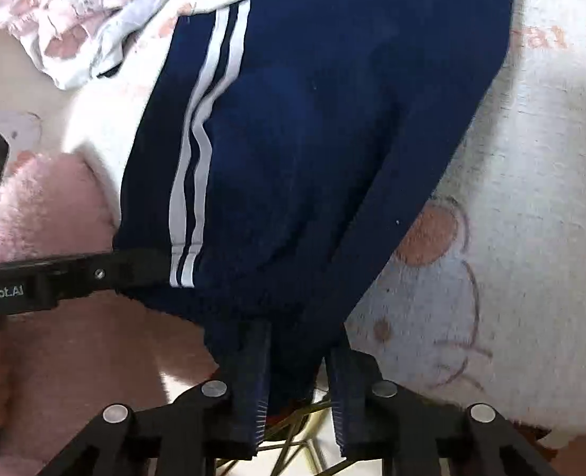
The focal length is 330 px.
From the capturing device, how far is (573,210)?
8.5cm

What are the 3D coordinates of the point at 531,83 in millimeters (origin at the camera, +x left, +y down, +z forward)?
(-96, -63, 94)

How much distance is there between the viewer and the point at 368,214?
11.0 cm

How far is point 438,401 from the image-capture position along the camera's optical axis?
0.102 metres

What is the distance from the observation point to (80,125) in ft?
0.919

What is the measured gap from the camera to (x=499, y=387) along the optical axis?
91 millimetres

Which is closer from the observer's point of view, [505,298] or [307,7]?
[505,298]

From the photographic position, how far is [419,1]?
0.347ft

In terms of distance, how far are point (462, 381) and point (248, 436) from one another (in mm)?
81

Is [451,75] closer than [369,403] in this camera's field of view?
No

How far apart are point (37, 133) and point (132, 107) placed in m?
0.191

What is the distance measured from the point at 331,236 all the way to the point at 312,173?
0.025m

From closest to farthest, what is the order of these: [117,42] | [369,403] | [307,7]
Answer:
1. [369,403]
2. [307,7]
3. [117,42]

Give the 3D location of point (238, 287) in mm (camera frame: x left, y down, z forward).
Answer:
(24, 22, 141)

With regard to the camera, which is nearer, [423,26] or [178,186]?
[423,26]

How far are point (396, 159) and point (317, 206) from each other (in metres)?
0.036

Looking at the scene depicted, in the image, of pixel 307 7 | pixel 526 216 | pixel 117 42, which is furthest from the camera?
pixel 117 42

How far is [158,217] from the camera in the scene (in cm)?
17.4

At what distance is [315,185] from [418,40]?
75 millimetres

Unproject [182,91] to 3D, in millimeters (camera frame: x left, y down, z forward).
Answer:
(68, -90, 177)

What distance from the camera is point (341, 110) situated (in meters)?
0.121

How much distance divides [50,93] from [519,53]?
39.7 centimetres

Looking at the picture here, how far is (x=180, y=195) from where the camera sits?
168mm
